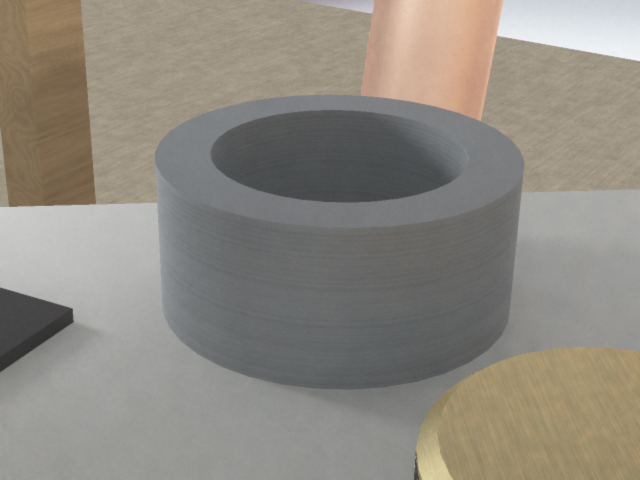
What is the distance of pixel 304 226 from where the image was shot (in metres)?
0.28

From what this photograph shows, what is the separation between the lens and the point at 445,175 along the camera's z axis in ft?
1.16

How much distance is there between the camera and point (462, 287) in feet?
0.99

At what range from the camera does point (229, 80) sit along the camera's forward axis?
179.00 inches

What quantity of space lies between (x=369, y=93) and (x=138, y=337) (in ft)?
1.25

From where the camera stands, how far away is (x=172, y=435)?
0.28m

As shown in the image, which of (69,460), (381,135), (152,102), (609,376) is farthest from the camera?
(152,102)

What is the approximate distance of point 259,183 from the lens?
1.202 feet

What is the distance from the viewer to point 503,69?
4751 mm

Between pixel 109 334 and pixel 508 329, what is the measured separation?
0.12 metres

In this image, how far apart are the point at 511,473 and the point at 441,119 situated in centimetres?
16.7

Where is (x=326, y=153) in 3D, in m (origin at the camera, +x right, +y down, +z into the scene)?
(0.002, -0.029, 0.372)

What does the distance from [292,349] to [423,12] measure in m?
0.38

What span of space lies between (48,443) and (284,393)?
63 mm

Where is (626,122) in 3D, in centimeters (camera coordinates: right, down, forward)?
(113.6, -43.5, 415.8)

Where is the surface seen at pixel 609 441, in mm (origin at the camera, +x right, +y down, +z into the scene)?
(58, 40, 223)

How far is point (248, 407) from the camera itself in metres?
0.29

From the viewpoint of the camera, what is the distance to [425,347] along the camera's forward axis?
0.996ft

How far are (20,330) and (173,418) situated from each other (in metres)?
0.06

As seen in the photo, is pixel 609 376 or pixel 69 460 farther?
pixel 69 460

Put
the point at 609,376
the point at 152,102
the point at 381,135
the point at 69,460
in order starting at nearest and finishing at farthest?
the point at 609,376, the point at 69,460, the point at 381,135, the point at 152,102

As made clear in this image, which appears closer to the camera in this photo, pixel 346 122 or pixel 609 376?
pixel 609 376

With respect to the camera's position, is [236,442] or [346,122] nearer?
[236,442]
